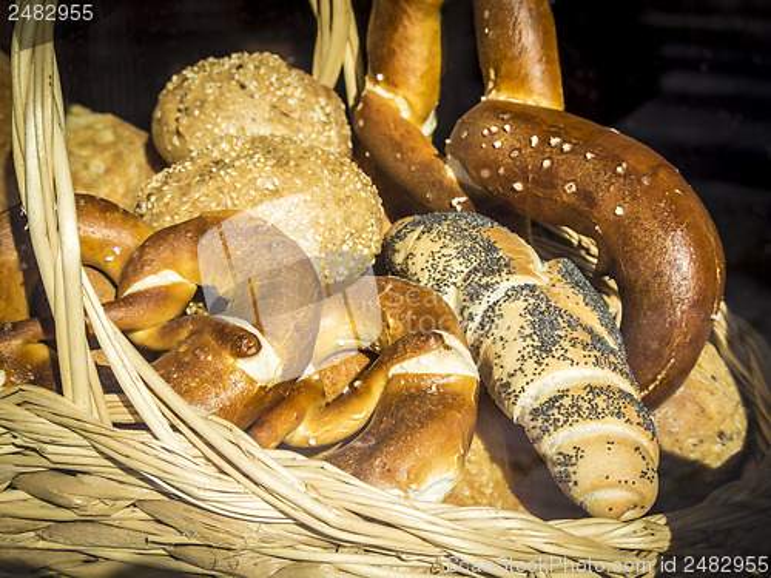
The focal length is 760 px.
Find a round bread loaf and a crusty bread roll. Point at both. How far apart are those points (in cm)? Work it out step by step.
Round bread loaf: at (275, 194), depth ~ 33.5 cm
Crusty bread roll: at (542, 355), depth ~ 29.9 cm
Offset across the image ~ 13.0 cm
Depth offset = 33.5 - 29.9 = 3.6 cm
Distance = sqrt(offset across the image**2 + depth offset**2) = sqrt(13.0**2 + 3.6**2) = 13.5 cm
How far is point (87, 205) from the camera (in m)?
0.32
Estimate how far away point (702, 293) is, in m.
0.31
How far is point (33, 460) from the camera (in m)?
0.25
